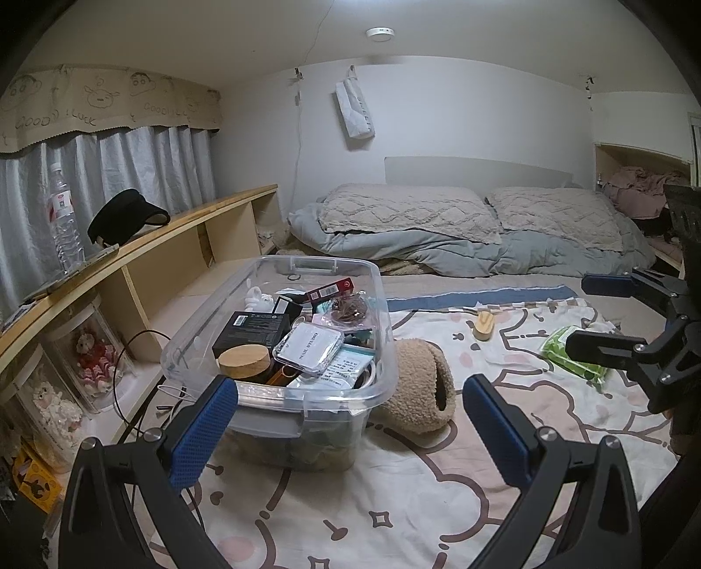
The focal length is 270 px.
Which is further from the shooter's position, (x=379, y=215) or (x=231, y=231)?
(x=231, y=231)

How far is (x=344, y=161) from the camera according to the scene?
47.47 inches

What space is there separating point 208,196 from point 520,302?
1381mm

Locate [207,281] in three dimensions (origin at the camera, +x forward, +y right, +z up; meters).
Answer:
(0.944, -0.545, 0.073)

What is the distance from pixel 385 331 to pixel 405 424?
136mm

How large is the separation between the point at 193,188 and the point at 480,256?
1.224 m

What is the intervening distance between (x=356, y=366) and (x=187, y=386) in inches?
7.36

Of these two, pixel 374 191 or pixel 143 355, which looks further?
pixel 374 191

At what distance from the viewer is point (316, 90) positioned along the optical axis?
3.354ft

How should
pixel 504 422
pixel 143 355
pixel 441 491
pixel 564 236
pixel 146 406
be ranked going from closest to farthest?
pixel 504 422
pixel 441 491
pixel 146 406
pixel 143 355
pixel 564 236

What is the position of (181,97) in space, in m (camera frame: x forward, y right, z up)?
(0.755, -0.733, 0.896)

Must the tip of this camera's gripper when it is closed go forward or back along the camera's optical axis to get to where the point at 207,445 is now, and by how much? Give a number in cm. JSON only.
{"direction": "back", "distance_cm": 5.2}

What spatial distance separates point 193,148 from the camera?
97.3cm

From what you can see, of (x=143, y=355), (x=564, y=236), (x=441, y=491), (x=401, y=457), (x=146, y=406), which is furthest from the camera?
(x=564, y=236)

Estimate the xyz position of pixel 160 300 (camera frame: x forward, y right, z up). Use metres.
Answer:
(0.776, -0.653, 0.000)

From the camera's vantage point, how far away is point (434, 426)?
13.53 inches

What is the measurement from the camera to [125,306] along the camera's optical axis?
44.0 centimetres

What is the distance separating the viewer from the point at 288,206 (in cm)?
133.3

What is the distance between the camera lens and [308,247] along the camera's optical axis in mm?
950

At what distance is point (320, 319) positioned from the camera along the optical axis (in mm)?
429

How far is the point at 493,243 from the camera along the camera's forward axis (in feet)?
2.832

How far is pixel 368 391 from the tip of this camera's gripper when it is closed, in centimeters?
11.9

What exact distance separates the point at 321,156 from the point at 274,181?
281mm

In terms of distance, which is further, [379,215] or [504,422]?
[379,215]

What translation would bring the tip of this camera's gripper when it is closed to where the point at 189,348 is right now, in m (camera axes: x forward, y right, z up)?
(0.165, -0.199, -0.026)

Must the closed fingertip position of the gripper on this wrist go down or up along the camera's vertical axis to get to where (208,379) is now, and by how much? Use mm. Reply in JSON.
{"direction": "down", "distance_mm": 41}

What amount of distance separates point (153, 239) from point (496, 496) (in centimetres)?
79.5
